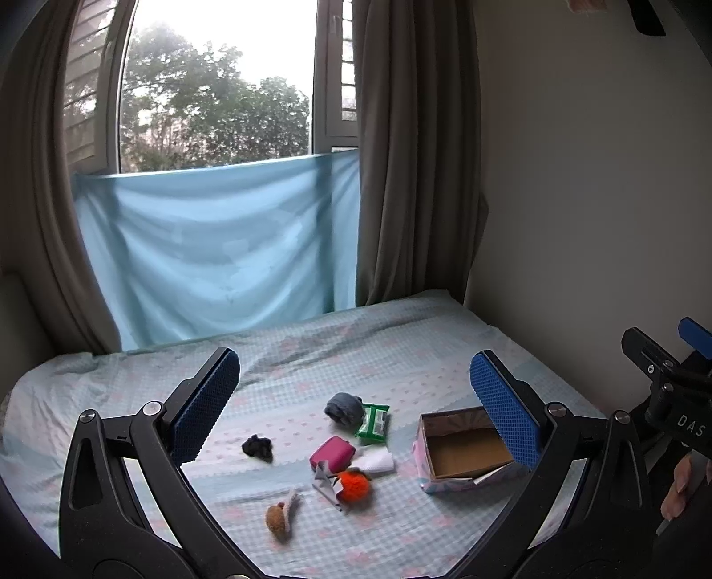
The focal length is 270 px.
the pink pouch at (333, 453) distance from lens (millimeters): 530
distance camera to the surface at (561, 391) (millimeters): 664
d_depth(the grey rolled sock at (344, 409), the white folded tissue at (377, 461)) (millimeters): 93
